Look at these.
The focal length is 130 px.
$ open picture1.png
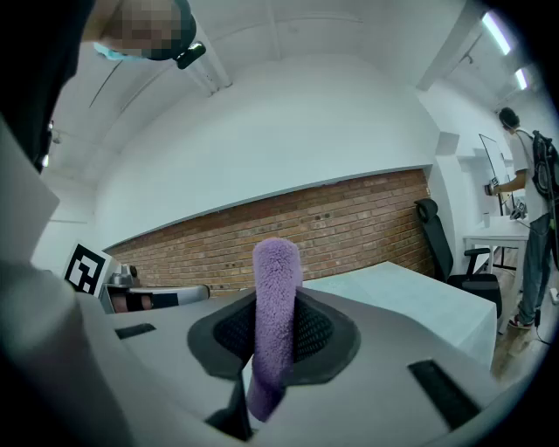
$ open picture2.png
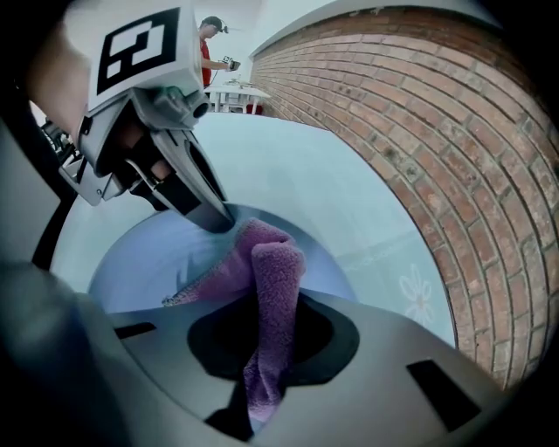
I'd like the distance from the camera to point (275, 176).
Approximately 8.8 inches.
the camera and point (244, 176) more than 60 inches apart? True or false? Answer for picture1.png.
false
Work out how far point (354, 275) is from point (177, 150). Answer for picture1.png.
roughly 72.7 inches
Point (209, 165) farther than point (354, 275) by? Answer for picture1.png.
Close to 6.5 inches.
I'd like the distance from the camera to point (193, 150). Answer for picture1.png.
That's 38.5 inches.
